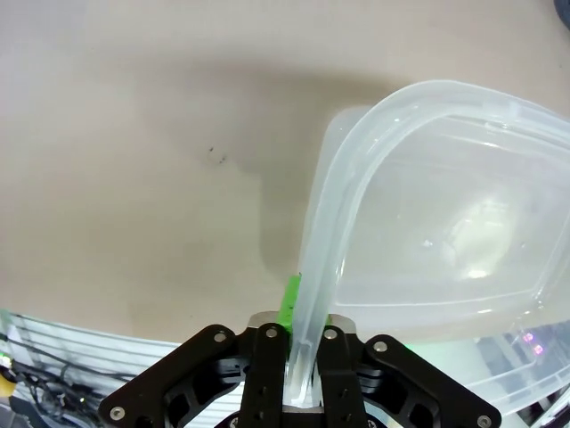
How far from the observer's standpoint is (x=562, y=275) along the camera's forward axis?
24.7cm

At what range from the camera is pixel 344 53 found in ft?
0.505

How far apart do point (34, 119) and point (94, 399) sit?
56.2cm

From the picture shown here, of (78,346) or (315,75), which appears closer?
(315,75)

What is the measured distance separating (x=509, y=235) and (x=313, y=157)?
0.577 feet

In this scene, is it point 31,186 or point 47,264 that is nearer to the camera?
point 31,186

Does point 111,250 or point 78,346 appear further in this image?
point 78,346

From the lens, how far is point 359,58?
0.156 m

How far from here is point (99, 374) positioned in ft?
1.473

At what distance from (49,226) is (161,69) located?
12.9cm

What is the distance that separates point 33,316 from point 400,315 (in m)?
0.311

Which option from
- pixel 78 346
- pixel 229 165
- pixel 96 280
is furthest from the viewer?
pixel 78 346

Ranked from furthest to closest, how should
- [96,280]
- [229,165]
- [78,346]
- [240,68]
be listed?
[78,346] → [96,280] → [229,165] → [240,68]

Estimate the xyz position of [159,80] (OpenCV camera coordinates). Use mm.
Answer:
(-65, -72, 149)

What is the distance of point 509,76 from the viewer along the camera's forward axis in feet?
0.541

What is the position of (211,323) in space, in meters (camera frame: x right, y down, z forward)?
(-0.055, 0.078, 0.228)

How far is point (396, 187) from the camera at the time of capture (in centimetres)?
18.6

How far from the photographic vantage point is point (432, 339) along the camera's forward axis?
0.828 feet

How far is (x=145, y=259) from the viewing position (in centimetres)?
19.7

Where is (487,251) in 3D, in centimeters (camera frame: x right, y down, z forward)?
(16.0, 2.6, 22.0)

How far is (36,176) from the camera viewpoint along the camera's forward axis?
161 millimetres

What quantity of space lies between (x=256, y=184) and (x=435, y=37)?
5.41 inches

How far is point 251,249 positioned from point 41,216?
0.147m
